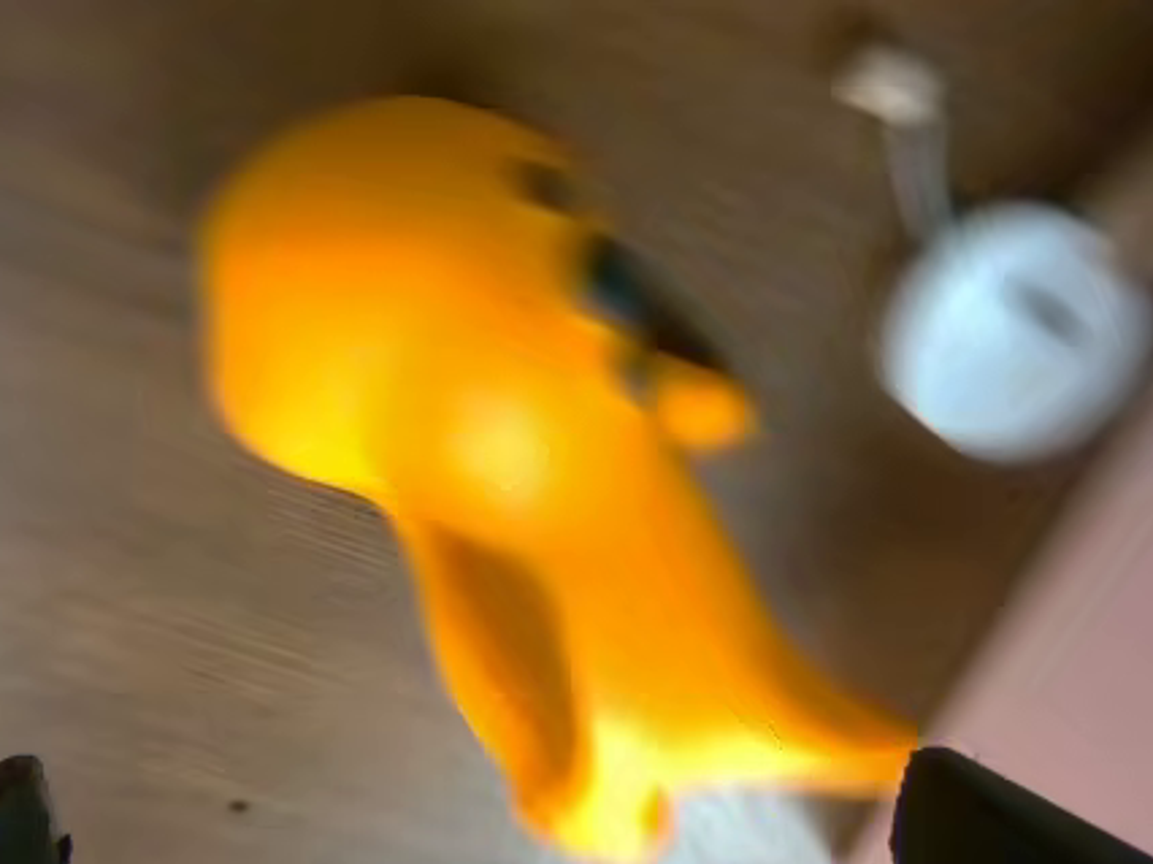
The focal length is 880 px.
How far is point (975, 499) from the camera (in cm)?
21.3
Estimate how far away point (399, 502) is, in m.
0.141
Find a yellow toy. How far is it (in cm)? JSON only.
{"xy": [426, 377], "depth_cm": 12.4}
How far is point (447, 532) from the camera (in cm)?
13.9
